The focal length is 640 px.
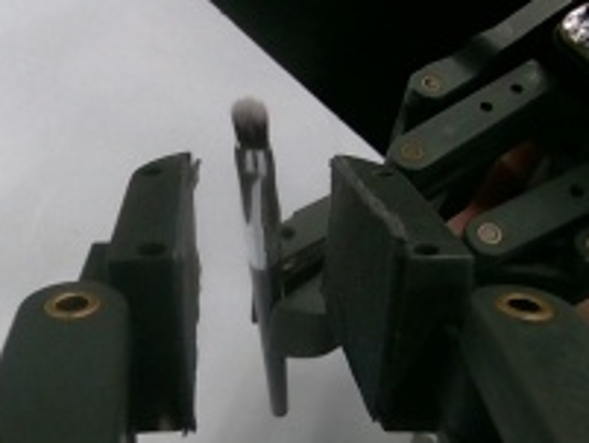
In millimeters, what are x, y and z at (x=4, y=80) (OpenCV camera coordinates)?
(-139, -68, 297)

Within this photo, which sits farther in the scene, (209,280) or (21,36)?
(21,36)

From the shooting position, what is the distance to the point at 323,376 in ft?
1.023

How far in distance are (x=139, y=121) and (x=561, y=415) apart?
12.42 inches

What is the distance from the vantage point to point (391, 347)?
8.7 cm

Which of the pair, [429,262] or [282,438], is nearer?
[429,262]

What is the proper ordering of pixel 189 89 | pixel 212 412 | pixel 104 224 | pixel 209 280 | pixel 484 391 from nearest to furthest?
1. pixel 484 391
2. pixel 212 412
3. pixel 104 224
4. pixel 209 280
5. pixel 189 89

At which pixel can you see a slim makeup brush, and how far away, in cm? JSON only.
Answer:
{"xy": [259, 247], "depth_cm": 12.5}

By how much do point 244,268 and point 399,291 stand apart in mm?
244

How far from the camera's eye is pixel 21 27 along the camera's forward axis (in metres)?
0.333

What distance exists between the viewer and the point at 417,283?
0.084 metres

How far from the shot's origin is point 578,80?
0.174 metres

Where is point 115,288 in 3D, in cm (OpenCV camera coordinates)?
(-2.4, 0.9, 8.2)

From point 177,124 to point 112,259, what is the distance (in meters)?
0.298

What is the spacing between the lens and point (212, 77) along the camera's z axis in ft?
1.425

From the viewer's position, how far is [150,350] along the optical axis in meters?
0.086

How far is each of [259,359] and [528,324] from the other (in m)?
0.224

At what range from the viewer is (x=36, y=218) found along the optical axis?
256 millimetres
